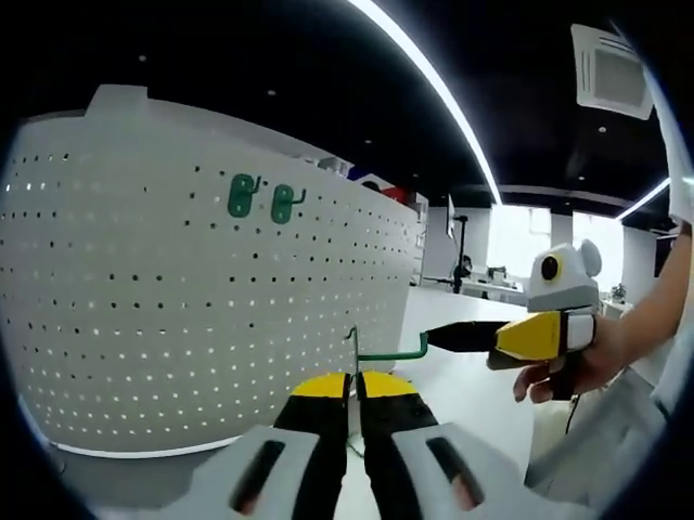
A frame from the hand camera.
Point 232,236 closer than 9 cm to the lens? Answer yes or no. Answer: No
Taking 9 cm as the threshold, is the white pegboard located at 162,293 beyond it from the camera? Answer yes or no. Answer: Yes
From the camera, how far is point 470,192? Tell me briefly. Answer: The camera is separated from point 470,192 by 479.2 cm.
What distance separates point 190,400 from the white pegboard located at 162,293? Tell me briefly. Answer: Measured in 3D, the distance from point 190,400 to the white pegboard located at 162,293 is 12.6 cm.
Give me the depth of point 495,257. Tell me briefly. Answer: Relative to the camera, point 495,257 sits at a depth of 465.6 cm.
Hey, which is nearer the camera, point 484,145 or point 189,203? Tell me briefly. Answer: Between point 484,145 and point 189,203, the one that comes first in depth is point 189,203.
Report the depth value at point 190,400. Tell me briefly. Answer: Looking through the camera, point 190,400 is about 17.5 cm away.
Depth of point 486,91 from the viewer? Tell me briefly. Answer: Seen from the camera, point 486,91 lies at a depth of 165.9 cm.
